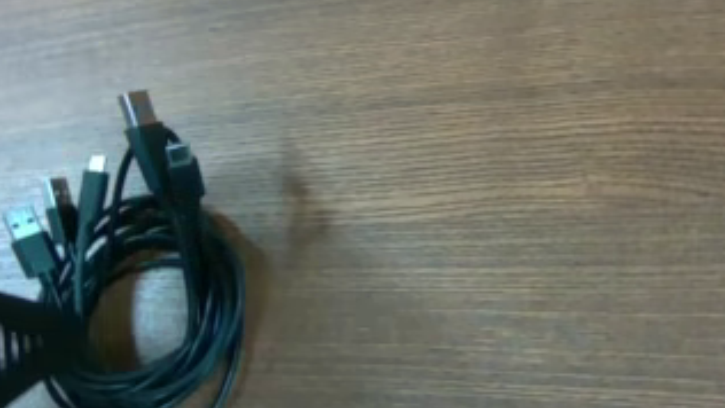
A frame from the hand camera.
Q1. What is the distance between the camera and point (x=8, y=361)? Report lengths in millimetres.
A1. 253 mm

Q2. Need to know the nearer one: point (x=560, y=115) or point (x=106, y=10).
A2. Point (x=560, y=115)

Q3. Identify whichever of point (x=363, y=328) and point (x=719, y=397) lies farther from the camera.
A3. Point (x=363, y=328)

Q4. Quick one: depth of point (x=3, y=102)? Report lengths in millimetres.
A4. 394 mm

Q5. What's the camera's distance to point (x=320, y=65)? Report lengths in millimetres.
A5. 342 mm

